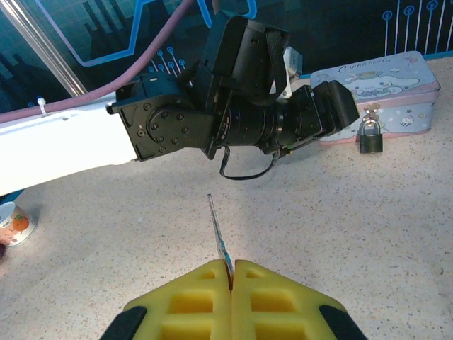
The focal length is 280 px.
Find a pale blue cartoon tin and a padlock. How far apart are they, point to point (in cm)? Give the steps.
Pale blue cartoon tin: pixel (398, 81), depth ≈ 41.4 cm
Padlock: pixel (370, 136), depth ≈ 41.9 cm
Gap across the image ≈ 9.1 cm
Depth gap = 41.9 − 41.4 = 0.5 cm
Total distance = √(gap across the image² + depth gap²) = √(9.1² + 0.5²) = 9.1 cm
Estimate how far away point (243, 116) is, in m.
0.269
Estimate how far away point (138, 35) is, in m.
0.755
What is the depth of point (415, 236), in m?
0.325
